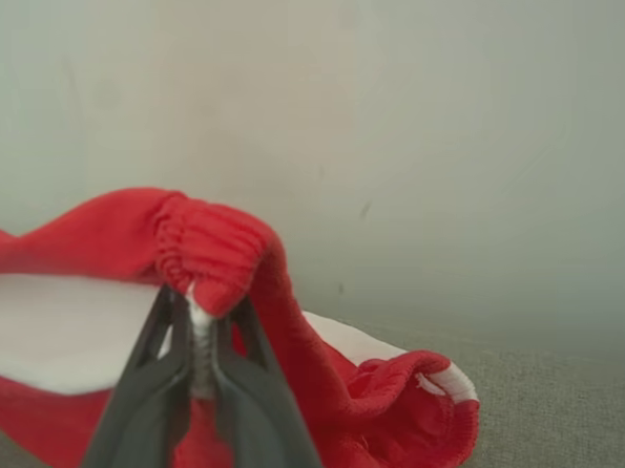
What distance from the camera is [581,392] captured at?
0.203 m

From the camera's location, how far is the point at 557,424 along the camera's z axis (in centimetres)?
19.4

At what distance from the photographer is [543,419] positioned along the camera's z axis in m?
0.195

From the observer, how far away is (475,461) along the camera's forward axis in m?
0.185
